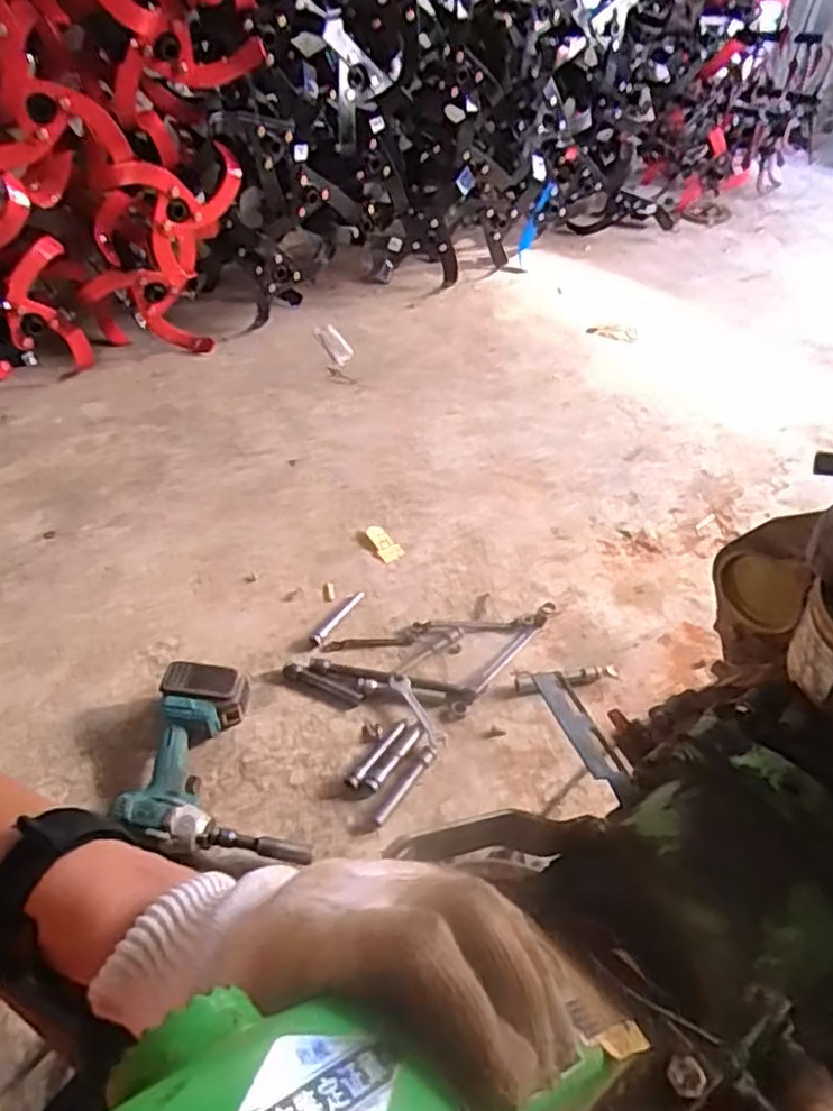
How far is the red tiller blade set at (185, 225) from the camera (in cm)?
164.9
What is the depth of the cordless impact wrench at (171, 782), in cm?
103.0
